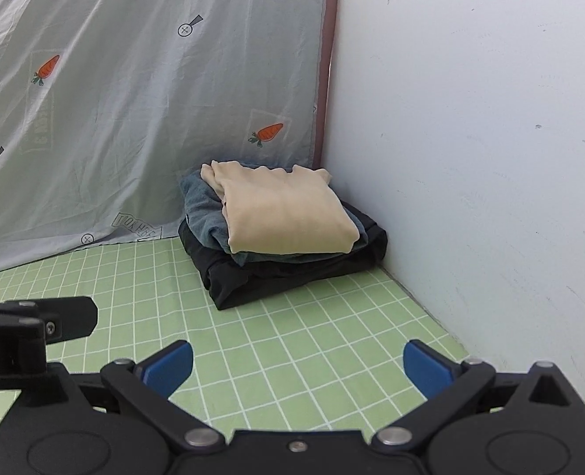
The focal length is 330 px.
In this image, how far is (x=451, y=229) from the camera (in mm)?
380

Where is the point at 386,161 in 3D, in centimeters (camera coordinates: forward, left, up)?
(49.0, -14.7, 12.0)

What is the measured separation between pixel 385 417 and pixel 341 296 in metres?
0.209

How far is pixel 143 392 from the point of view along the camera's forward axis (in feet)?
0.219

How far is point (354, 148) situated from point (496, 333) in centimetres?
39.4

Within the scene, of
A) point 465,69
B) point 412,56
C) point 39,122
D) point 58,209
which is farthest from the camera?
point 58,209

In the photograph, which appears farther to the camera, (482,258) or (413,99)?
(413,99)

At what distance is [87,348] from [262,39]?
0.571 metres

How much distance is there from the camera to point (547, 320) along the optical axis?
24.8cm

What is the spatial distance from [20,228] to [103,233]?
22.0cm

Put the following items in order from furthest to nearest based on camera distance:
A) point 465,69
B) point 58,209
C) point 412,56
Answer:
point 58,209
point 412,56
point 465,69

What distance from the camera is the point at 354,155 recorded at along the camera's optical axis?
577 millimetres

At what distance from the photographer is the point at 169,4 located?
45.1 centimetres

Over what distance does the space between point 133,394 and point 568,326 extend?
0.343m

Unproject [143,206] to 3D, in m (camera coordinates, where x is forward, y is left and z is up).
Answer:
(0.614, 0.301, 0.065)

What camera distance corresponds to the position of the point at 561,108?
0.200m

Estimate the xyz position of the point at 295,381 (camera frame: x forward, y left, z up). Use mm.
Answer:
(342, -2, -161)

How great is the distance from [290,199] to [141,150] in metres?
0.329

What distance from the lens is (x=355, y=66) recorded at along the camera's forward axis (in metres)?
0.509

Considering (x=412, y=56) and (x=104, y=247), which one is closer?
(x=412, y=56)

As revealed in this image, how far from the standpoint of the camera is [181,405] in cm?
30.7

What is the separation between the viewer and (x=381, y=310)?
0.448 metres

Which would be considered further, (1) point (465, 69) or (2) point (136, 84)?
(2) point (136, 84)
